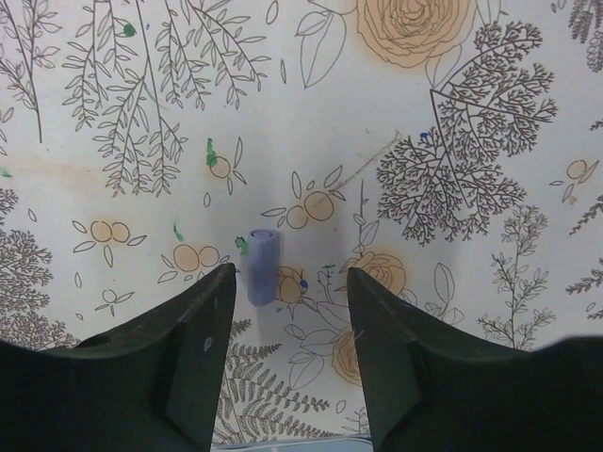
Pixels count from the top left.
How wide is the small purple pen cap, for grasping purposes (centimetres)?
1.5 centimetres
